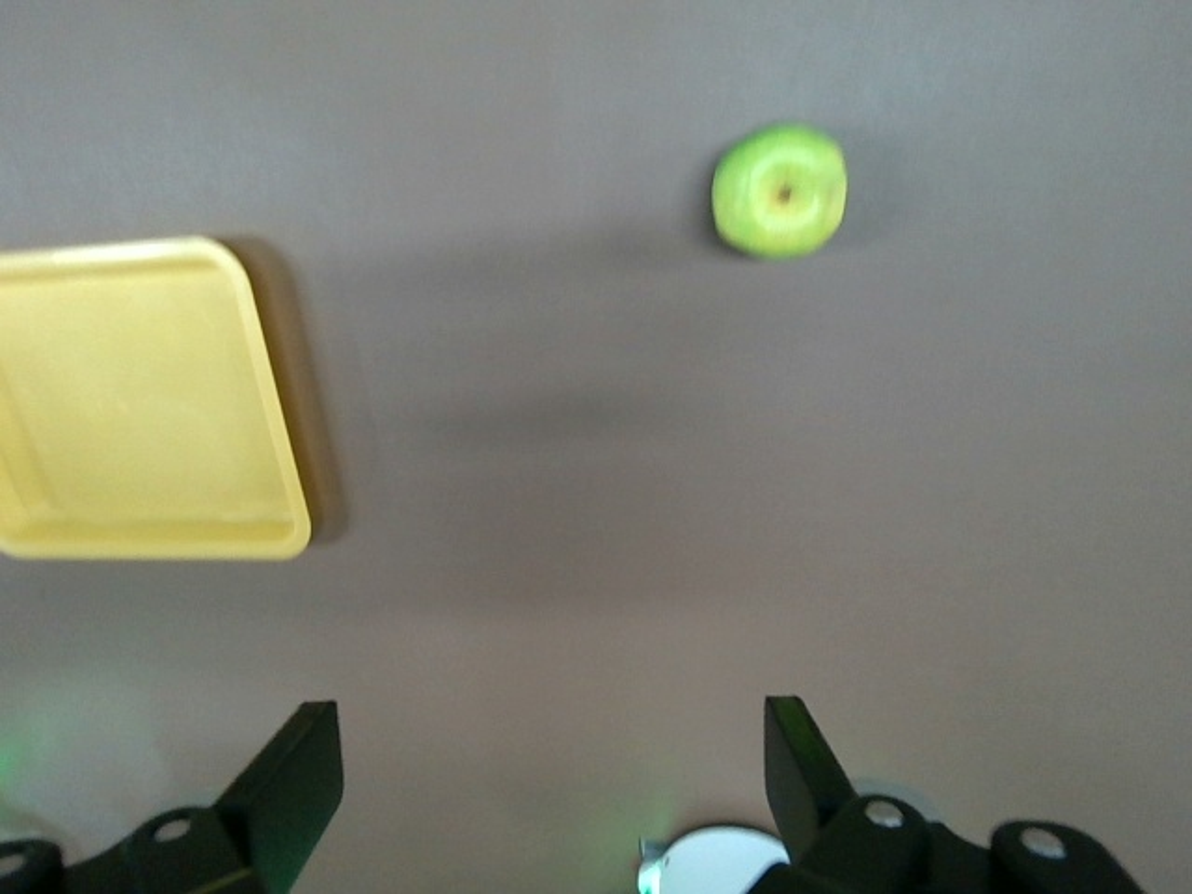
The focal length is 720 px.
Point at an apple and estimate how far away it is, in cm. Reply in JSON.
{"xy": [779, 185], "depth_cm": 41.2}
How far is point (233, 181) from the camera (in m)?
0.522
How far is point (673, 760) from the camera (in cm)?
66.4
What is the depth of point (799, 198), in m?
0.412
